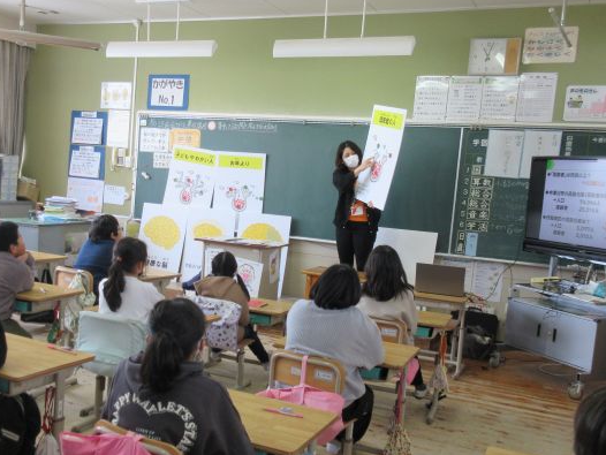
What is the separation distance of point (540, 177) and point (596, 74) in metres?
1.01

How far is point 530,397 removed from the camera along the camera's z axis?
194 inches

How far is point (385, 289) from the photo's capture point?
3868 mm

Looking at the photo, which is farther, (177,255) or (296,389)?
(177,255)

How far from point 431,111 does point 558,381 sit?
270 cm

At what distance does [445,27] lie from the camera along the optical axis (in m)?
6.33

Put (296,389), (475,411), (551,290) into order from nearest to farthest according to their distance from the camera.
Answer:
(296,389)
(475,411)
(551,290)

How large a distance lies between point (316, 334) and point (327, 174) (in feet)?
12.9

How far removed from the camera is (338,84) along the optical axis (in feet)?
22.1

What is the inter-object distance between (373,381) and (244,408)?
1.29 m

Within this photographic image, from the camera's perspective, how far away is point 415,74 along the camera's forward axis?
6.45 m

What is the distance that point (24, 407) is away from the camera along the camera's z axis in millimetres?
2586

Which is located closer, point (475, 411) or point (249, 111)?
point (475, 411)

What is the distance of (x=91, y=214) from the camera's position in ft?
25.9

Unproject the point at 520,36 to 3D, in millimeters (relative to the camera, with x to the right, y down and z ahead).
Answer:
(1953, -1728, 6100)

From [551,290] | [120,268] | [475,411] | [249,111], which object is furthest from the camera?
[249,111]

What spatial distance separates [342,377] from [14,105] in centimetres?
685

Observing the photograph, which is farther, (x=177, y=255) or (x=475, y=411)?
(x=177, y=255)

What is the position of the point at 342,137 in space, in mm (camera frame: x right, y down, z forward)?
(398, -917, 6699)

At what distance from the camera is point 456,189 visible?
20.6 ft

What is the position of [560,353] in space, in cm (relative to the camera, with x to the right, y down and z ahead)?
(201, 99, 521)

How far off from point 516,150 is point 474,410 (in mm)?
2604

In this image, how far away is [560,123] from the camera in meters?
5.94
